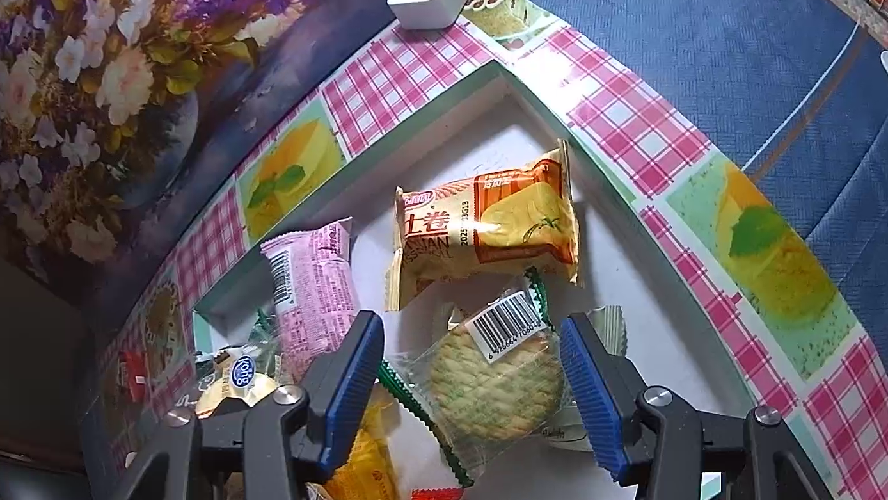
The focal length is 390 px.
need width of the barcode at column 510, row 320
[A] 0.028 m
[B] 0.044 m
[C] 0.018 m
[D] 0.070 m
C
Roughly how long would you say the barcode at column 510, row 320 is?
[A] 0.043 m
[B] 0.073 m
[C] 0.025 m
C
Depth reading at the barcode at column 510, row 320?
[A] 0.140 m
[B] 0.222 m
A
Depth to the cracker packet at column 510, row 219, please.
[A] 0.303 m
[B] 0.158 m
B
